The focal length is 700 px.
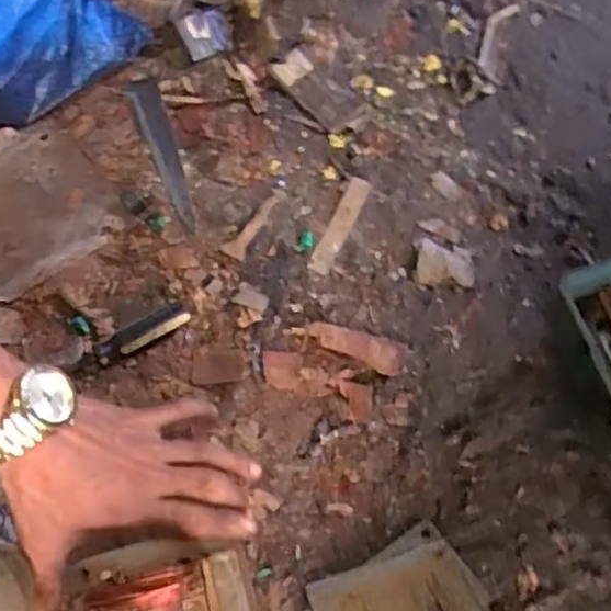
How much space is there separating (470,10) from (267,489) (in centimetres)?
55.7

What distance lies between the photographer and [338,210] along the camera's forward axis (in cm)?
66.7

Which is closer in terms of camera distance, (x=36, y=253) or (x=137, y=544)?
(x=137, y=544)

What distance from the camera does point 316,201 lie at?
676mm

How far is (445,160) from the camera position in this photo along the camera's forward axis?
689mm

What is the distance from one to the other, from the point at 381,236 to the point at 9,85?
0.374 meters

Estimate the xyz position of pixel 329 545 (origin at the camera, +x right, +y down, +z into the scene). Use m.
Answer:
(0.019, 0.189, 0.557)

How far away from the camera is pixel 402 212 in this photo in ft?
2.184

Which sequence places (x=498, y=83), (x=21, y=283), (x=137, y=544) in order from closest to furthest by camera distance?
1. (x=137, y=544)
2. (x=21, y=283)
3. (x=498, y=83)

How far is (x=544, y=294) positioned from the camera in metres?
0.638

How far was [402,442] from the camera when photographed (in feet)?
1.926

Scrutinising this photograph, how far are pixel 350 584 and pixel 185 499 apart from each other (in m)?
0.153

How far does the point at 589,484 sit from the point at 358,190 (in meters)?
0.325

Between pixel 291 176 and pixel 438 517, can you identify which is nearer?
pixel 438 517

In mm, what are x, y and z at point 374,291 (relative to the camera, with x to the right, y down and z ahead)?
(63, -13, 640)

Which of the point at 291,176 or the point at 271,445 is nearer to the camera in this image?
the point at 271,445

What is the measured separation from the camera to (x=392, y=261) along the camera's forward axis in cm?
65.3

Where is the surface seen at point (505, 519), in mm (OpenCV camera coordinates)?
(158, 169, 560)

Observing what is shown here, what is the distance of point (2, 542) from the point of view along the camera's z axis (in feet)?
1.762

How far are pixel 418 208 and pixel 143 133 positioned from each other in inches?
11.13

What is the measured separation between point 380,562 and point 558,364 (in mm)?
227

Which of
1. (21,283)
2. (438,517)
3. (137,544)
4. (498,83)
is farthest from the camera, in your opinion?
(498,83)

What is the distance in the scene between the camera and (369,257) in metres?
0.655
